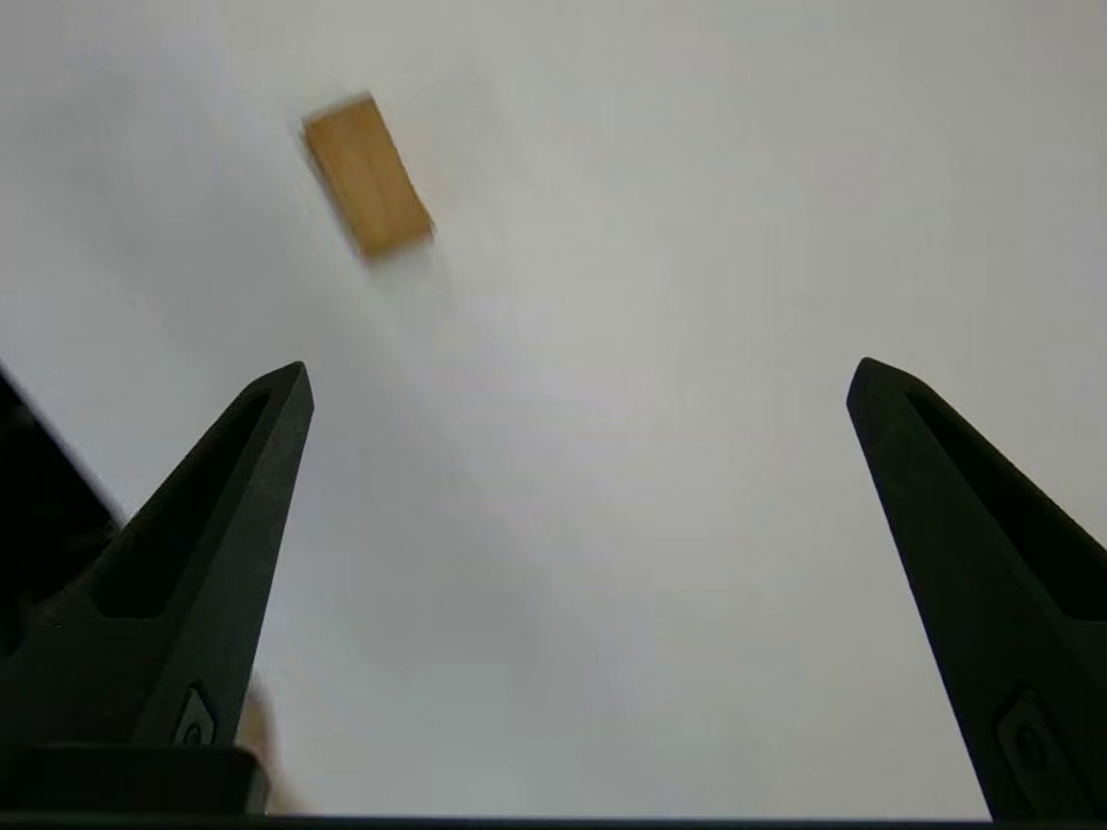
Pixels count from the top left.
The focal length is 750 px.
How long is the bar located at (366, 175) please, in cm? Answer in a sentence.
End to end, the bar located at (366, 175) spans about 6.6 centimetres.
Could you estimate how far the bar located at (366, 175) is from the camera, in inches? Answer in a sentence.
In this image, the depth of the bar located at (366, 175) is roughly 12.7 inches.
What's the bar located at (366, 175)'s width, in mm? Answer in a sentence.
Edge to edge, the bar located at (366, 175) spans 36 millimetres.
